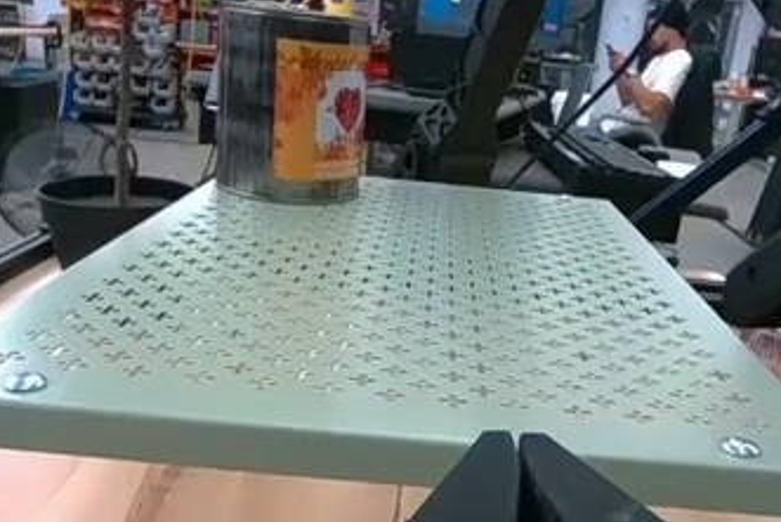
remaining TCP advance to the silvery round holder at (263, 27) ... 29.0cm
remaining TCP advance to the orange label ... 29.4cm
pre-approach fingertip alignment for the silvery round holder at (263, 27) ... left: 10.0cm, up: 6.7cm
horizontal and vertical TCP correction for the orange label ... left: 7.5cm, up: 4.8cm
